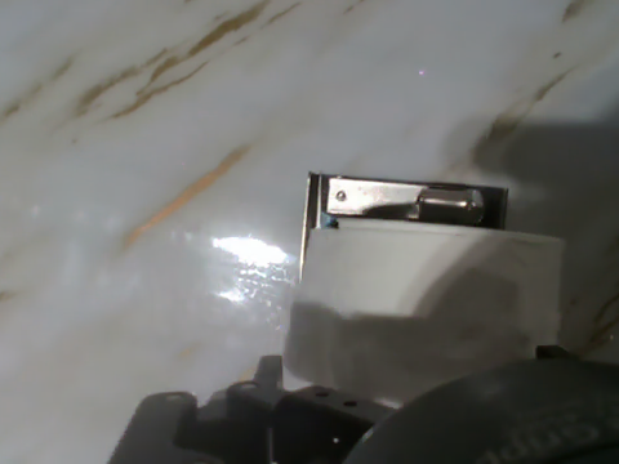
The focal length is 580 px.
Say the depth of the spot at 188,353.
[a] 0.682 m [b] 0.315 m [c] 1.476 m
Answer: b
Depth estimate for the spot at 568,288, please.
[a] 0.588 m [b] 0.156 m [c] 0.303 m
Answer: c
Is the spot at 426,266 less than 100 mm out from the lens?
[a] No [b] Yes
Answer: a
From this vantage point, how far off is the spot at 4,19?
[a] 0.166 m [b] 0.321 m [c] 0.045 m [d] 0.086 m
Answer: b
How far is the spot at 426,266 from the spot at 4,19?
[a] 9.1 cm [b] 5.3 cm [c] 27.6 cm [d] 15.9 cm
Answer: c
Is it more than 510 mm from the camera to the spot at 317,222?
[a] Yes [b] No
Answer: b
